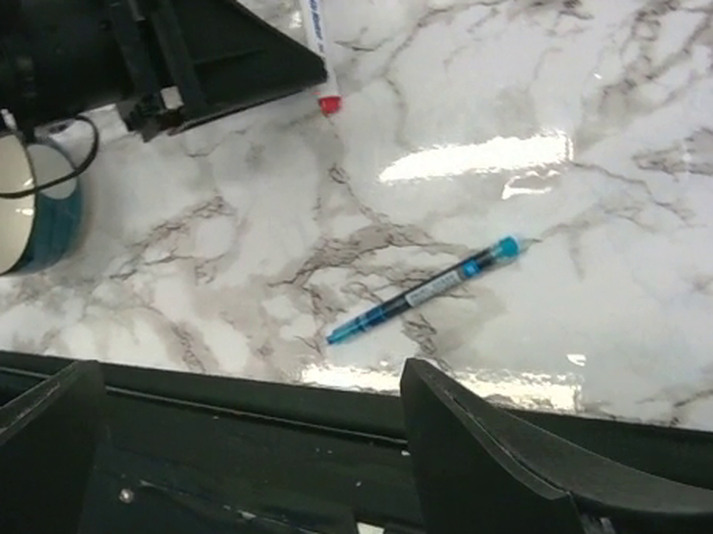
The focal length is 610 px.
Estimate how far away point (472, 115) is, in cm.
30.0
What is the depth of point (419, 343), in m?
0.325
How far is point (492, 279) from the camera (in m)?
0.300
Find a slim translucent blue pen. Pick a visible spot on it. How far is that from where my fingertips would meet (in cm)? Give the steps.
Where the fingertips would meet: at (250, 378), depth ≈ 14.9 cm
Slim translucent blue pen: at (508, 248), depth ≈ 28.8 cm
Forward = object depth - fingertip depth = 28.8 - 14.9 = 13.9 cm
Right of the fingertips ≈ 11.6 cm
Down from the fingertips ≈ -4.3 cm
Total distance = √(forward² + right² + down²) = √(13.9² + 11.6² + (-4.3)²) = 18.6 cm
